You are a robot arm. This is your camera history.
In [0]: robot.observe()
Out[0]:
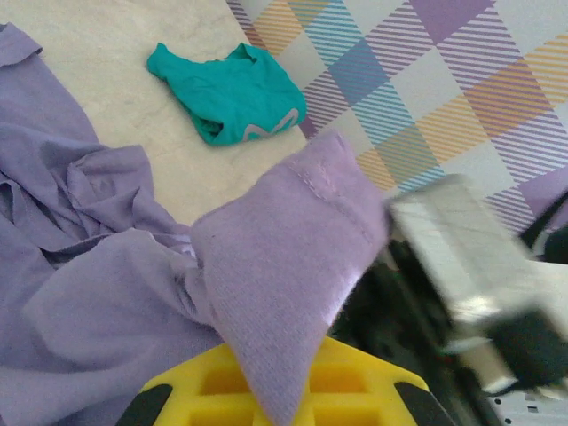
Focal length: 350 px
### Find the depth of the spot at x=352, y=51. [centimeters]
about 63.3 centimetres

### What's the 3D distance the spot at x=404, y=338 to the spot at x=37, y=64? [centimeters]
about 42.5 centimetres

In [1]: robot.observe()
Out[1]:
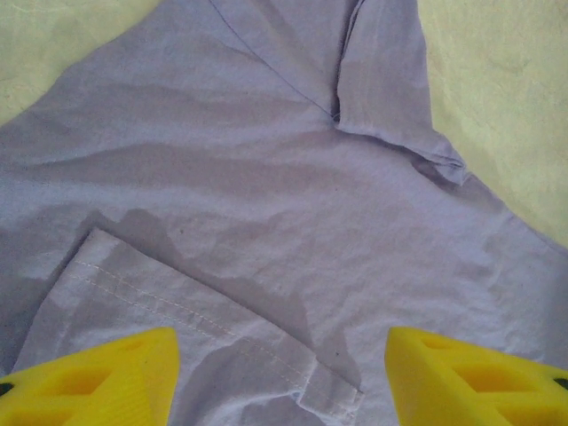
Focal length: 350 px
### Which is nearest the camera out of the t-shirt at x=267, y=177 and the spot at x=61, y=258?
the spot at x=61, y=258

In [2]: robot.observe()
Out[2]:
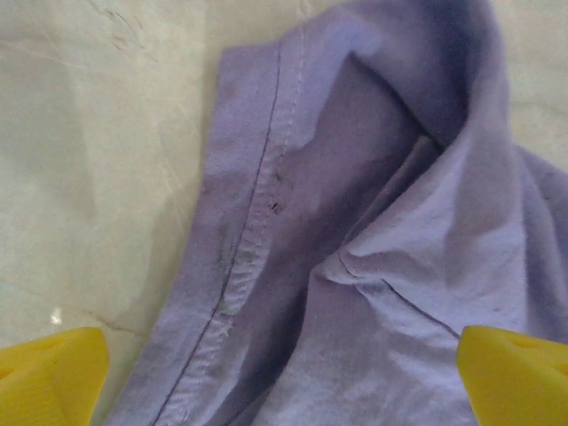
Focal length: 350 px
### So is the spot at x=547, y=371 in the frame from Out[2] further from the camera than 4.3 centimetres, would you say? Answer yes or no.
yes

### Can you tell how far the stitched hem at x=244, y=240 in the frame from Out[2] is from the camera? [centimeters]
about 10.5 centimetres

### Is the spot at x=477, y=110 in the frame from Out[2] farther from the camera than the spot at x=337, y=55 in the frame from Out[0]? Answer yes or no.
no

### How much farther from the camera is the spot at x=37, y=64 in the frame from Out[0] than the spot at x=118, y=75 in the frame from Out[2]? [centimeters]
26.4 centimetres

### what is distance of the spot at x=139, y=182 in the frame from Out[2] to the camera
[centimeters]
about 9.9 centimetres

